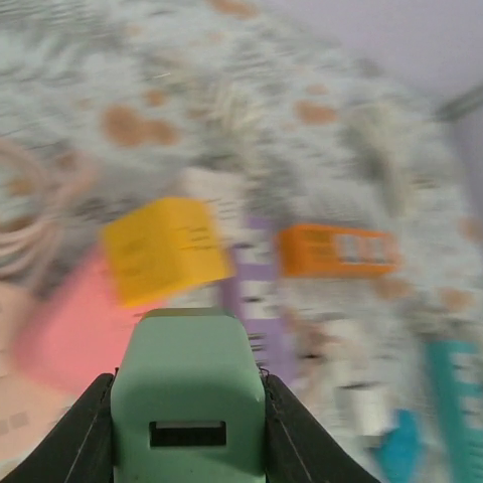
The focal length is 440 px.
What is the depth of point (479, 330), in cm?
62.4
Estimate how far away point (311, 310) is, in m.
0.457
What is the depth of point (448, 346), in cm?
50.9
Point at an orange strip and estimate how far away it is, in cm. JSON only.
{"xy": [337, 250], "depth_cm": 46.3}
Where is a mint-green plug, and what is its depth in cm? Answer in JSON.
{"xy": [189, 392], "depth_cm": 7.6}
